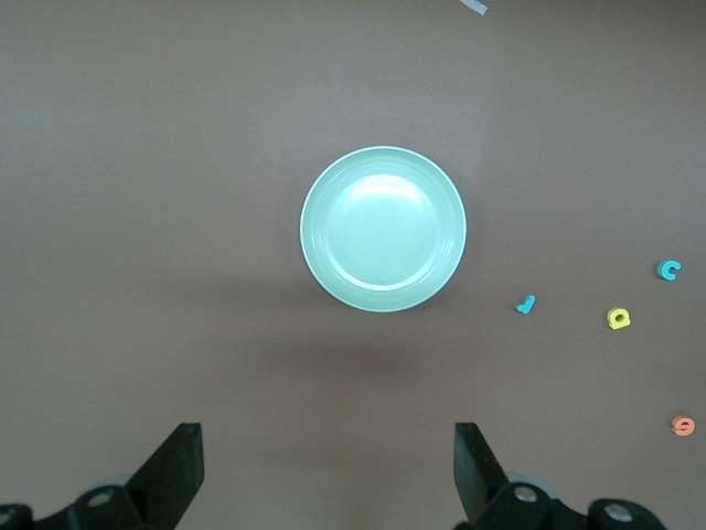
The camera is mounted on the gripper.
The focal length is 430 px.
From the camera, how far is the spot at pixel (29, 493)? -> 584 mm
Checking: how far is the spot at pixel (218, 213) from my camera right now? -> 531 mm
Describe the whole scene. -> A shiny, empty mint-coloured plate rests near the middle of a plain grey-brown surface. To its right are four small pieces, two blue, one yellow and one orange, some of them shaped like letters. Two black gripper fingers reach in from the bottom corners, and a bit of light-coloured material shows at the top edge.
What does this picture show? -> A round, pale turquoise plate sits on a plain grey-brown surface, with a few small colourful letter-like pieces to its right and two black gripper fingers at the bottom edge.
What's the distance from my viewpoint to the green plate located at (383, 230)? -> 528 mm
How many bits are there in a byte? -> A byte normally has eight bits.
